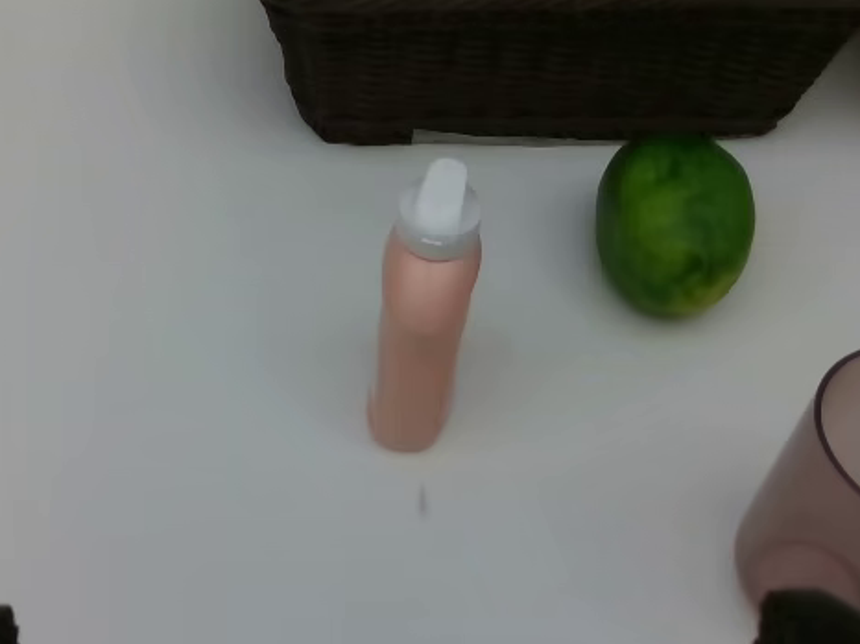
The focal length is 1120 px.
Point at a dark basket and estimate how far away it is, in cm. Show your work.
Location: (549, 39)
Edges: (272, 27), (859, 27)
Apparent span = 859 - 272 = 587 px
Actual span ≈ 25.1 cm
Depth = focal length × actual span / apparent span = 1120 × 25.1 / 587 = 47.9 cm
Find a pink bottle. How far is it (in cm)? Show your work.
Location: (423, 325)
Edges: (383, 300), (468, 310)
Apparent span = √((468 - 383)² + (310 - 300)²) = 86 px
Actual span ≈ 2.8 cm
Depth = focal length × actual span / apparent span = 1120 × 2.8 / 86 = 36.5 cm
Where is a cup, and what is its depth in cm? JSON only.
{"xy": [853, 484], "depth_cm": 32.0}
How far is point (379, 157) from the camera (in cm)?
53.1
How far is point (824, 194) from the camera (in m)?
0.535
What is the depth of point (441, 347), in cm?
38.2
